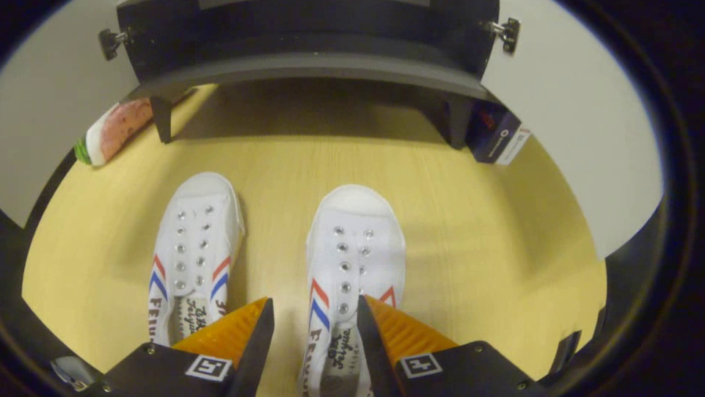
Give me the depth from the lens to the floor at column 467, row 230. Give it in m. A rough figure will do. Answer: 0.24 m.
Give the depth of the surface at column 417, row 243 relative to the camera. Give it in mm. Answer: 220 mm.
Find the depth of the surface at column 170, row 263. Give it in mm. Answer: 125 mm.
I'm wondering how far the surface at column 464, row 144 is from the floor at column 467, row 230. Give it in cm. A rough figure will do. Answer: 17 cm.
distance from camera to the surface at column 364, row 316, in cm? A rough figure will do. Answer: 12 cm.
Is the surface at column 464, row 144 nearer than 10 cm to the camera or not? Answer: No.
